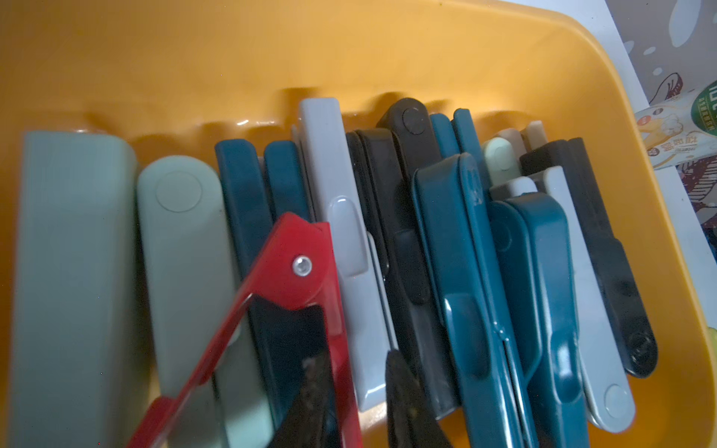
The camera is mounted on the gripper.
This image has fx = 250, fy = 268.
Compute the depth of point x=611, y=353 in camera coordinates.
14.2 centimetres

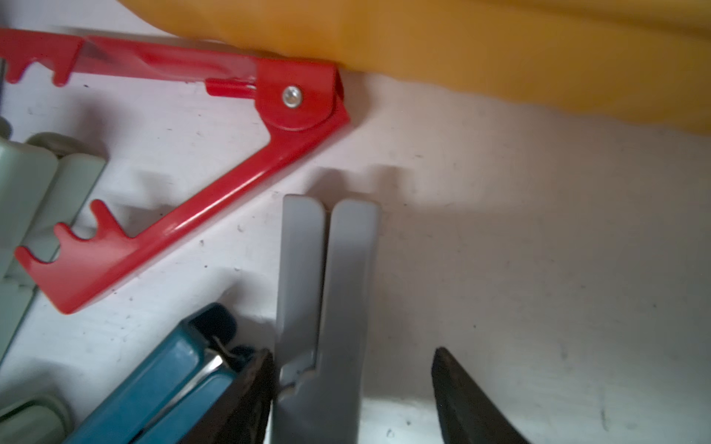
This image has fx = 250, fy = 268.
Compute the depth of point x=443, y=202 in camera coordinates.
10.9 centimetres

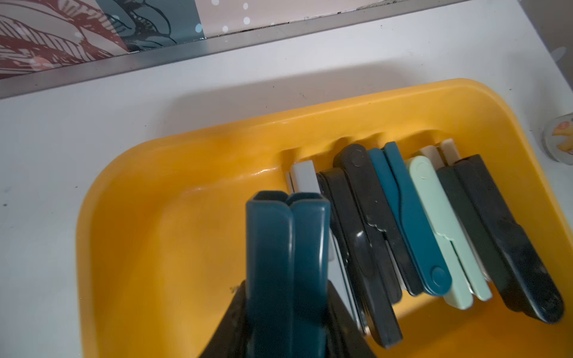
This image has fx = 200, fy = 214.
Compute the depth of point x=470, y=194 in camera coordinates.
18.1 centimetres

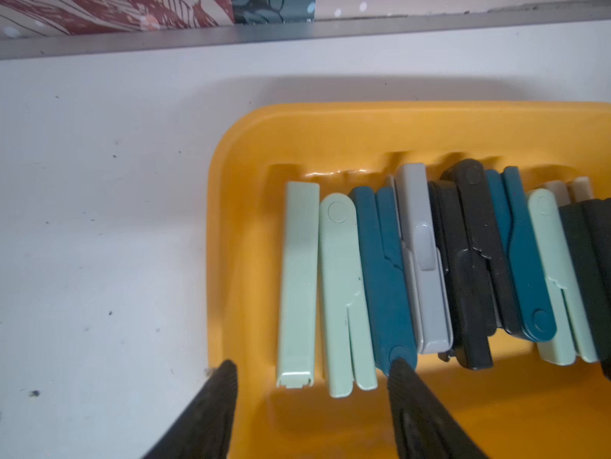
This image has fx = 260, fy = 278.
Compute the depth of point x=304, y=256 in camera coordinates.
19.2 centimetres

